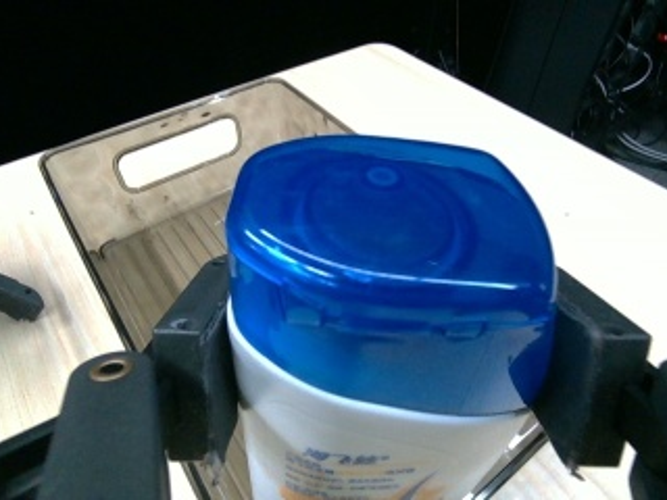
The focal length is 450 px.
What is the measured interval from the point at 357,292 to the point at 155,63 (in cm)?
95.2

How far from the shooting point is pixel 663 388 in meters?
0.062

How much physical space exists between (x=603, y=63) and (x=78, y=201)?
1407 millimetres

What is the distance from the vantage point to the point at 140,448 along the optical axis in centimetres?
5.1

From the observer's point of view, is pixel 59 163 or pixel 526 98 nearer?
pixel 59 163

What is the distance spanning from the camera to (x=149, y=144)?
0.917ft

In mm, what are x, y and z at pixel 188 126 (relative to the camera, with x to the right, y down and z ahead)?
(-93, -79, 289)

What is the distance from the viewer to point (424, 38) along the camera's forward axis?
1253 millimetres

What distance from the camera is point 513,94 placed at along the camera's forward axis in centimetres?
125.4

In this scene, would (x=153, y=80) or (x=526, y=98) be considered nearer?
(x=153, y=80)

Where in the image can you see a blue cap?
(390, 271)

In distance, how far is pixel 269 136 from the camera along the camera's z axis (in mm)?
333

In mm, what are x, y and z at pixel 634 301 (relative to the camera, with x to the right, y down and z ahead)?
(183, 31, 274)

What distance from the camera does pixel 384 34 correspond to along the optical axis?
1.188 m

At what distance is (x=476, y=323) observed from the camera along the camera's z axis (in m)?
0.062

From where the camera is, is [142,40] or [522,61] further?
[522,61]

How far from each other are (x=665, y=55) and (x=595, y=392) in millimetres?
1747

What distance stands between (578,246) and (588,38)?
98.1 cm
